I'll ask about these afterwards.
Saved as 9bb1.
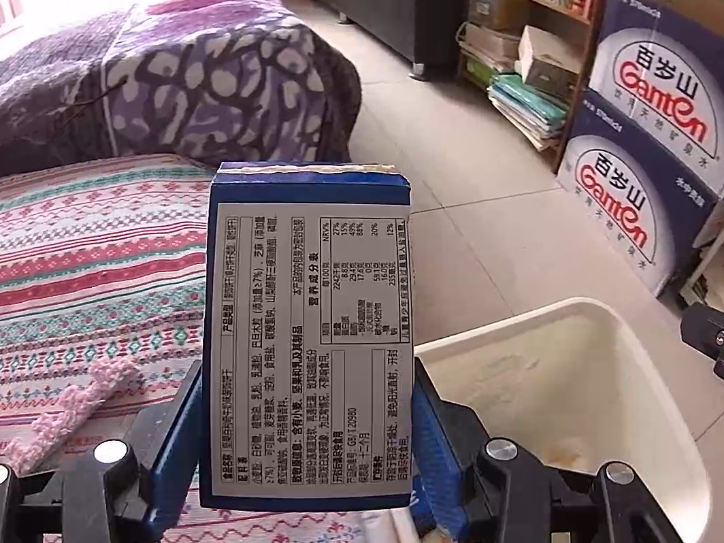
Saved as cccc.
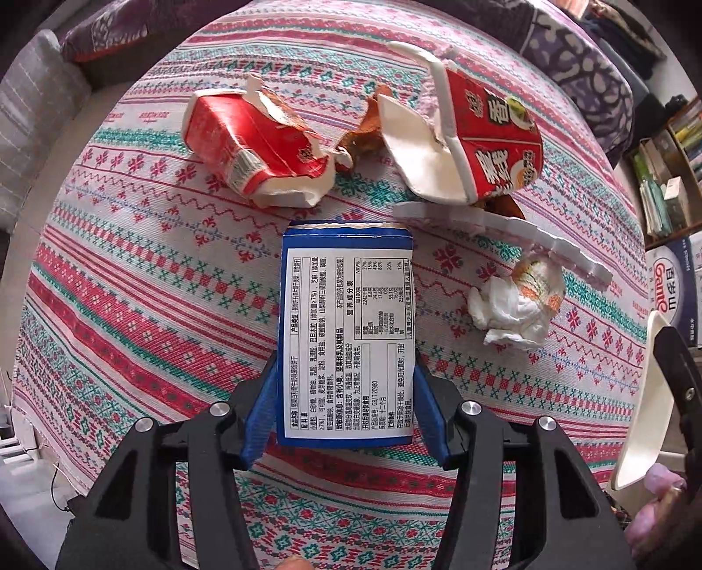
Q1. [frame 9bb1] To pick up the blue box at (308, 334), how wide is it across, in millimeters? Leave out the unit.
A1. 52

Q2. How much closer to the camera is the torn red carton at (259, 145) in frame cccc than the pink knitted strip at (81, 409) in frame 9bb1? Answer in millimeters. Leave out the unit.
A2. 122

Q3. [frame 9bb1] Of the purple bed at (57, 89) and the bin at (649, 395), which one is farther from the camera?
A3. purple bed

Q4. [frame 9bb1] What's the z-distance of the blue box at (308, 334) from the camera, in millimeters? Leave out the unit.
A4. 104

